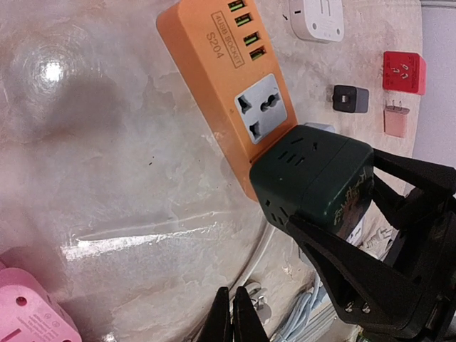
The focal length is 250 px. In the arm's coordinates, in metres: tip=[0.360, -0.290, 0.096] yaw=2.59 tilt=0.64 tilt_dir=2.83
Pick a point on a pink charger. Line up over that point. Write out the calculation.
Pink charger: pixel (32, 317)
Where the gripper would land: (154, 215)
Offset right in the image ~ -0.091 m
Offset up in the image ~ -0.016 m
Image right, in the arm's axes = (cos(yaw), sin(yaw)) = (cos(2.59), sin(2.59)) = (-0.852, 0.524)
Image up, in the arm's axes = (-sin(yaw), cos(yaw)) = (-0.524, -0.852)
Move = offset right * image right + offset up * image up = -0.091 * (-0.852, 0.524) + (-0.016) * (-0.524, -0.852) = (0.086, -0.034) m
New position = tip + move = (0.360, -0.290) + (0.086, -0.034) = (0.446, -0.324) m
Distance to move = sqrt(0.086**2 + (-0.034)**2) = 0.092 m
Lined up before moving (within 0.02 m)? 0.092 >= 0.02, so no
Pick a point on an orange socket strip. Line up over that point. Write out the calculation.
Orange socket strip: pixel (217, 42)
Where the gripper would land: (154, 215)
Offset right in the image ~ 0.032 m
Offset up in the image ~ 0.104 m
Image right, in the arm's axes = (cos(yaw), sin(yaw)) = (cos(2.59), sin(2.59)) = (-0.852, 0.524)
Image up, in the arm's axes = (-sin(yaw), cos(yaw)) = (-0.524, -0.852)
Move = offset right * image right + offset up * image up = 0.032 * (-0.852, 0.524) + 0.104 * (-0.524, -0.852) = (-0.082, -0.072) m
New position = tip + move = (0.360, -0.290) + (-0.082, -0.072) = (0.278, -0.362) m
Distance to move = sqrt((-0.082)**2 + (-0.072)**2) = 0.109 m
Lined up before moving (within 0.02 m)? 0.109 >= 0.02, so no
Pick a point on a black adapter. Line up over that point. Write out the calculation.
Black adapter: pixel (314, 176)
Where the gripper would land: (154, 215)
Offset right in the image ~ 0.062 m
Offset up in the image ~ 0.036 m
Image right, in the arm's axes = (cos(yaw), sin(yaw)) = (cos(2.59), sin(2.59)) = (-0.852, 0.524)
Image up, in the arm's axes = (-sin(yaw), cos(yaw)) = (-0.524, -0.852)
Move = offset right * image right + offset up * image up = 0.062 * (-0.852, 0.524) + 0.036 * (-0.524, -0.852) = (-0.072, 0.002) m
New position = tip + move = (0.360, -0.290) + (-0.072, 0.002) = (0.288, -0.288) m
Distance to move = sqrt((-0.072)**2 + 0.002**2) = 0.072 m
Lined up before moving (within 0.02 m)? 0.072 >= 0.02, so no
